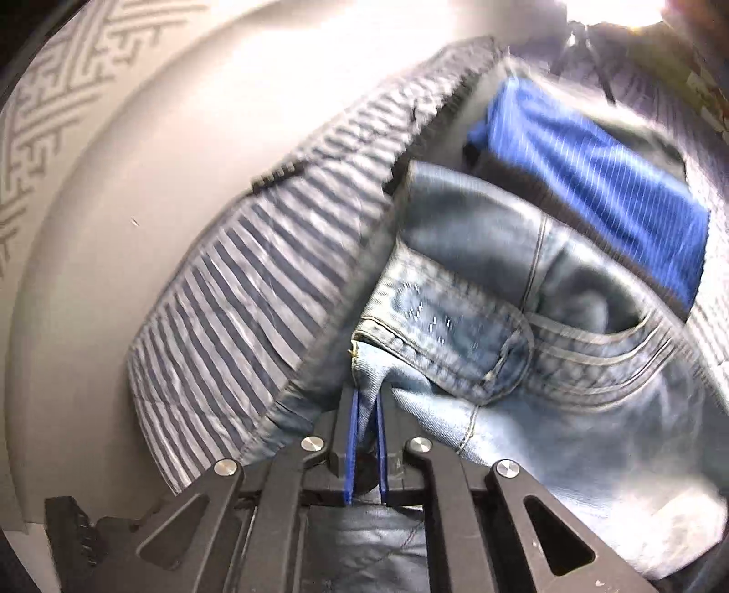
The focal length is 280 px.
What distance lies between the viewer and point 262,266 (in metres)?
0.274

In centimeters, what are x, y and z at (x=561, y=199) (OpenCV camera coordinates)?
(11.7, -6.8, 13.0)

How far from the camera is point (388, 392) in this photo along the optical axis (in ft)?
0.334

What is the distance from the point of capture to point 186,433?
0.786 ft

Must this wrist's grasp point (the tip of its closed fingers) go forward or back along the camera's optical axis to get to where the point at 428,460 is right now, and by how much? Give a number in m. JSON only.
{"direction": "back", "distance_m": 0.062}

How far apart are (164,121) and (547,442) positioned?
0.403 m

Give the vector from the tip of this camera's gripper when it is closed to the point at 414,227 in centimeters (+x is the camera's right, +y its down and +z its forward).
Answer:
(2.4, -7.9, 0.9)

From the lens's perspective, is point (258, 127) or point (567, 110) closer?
point (567, 110)

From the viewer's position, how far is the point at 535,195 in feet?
0.433

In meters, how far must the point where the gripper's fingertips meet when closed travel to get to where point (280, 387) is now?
0.128

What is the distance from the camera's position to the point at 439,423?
114 millimetres

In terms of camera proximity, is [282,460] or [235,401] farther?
[235,401]

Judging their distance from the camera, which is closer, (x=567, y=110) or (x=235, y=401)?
(x=567, y=110)

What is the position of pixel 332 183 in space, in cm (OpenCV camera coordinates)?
(-3.6, -13.9, 28.3)

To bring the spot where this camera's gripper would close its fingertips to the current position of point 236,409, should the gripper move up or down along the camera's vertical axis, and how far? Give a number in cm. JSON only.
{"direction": "down", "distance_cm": 5.5}

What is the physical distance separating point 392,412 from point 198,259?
32.0 cm

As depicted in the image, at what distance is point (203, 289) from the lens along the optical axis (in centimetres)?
28.9

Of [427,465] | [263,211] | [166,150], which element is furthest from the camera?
[263,211]

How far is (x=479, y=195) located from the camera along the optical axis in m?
0.123

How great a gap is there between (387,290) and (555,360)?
0.302 feet

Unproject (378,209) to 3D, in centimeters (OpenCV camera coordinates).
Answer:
(1.2, -9.9, 26.2)

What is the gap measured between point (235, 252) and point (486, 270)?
26.6cm

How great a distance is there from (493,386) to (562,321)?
48 millimetres

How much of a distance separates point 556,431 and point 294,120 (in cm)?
38.8

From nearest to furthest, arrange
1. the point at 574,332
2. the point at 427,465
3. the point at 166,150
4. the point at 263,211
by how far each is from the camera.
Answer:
the point at 427,465
the point at 574,332
the point at 166,150
the point at 263,211

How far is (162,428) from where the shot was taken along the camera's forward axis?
24.9 centimetres

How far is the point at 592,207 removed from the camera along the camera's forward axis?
131mm
